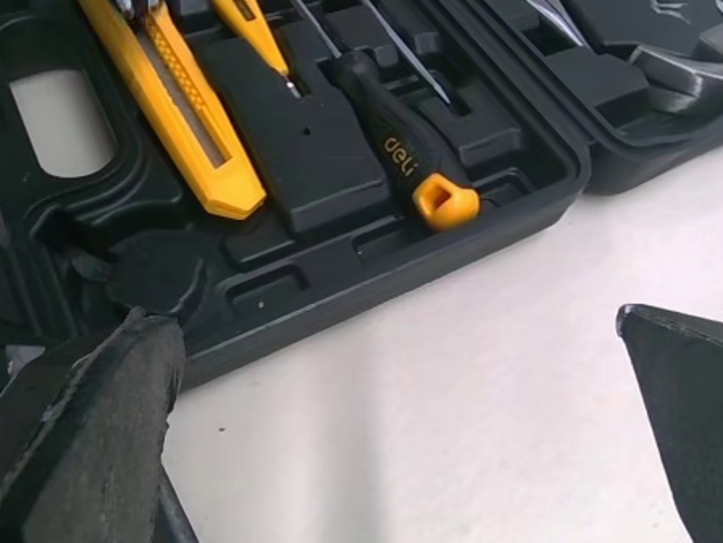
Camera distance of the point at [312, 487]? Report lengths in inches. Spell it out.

seven inches

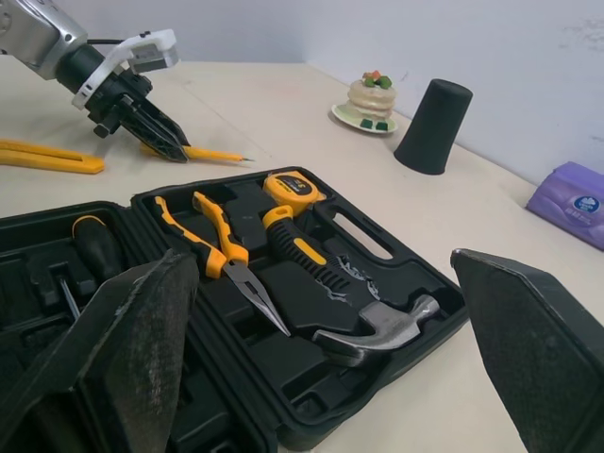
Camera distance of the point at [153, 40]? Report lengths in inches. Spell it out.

fourteen inches

